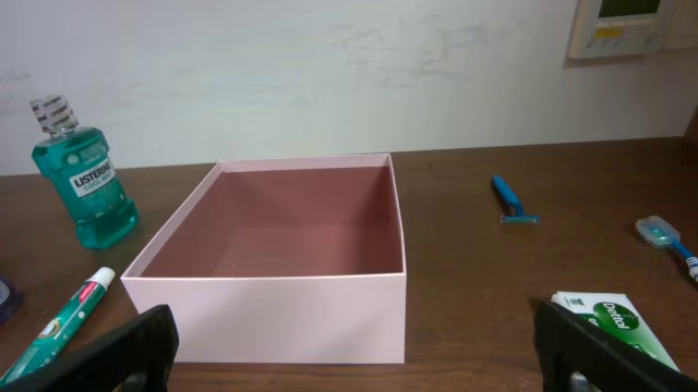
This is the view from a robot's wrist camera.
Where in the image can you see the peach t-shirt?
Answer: There isn't a peach t-shirt in this view.
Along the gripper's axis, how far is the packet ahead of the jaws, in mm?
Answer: 121 millimetres
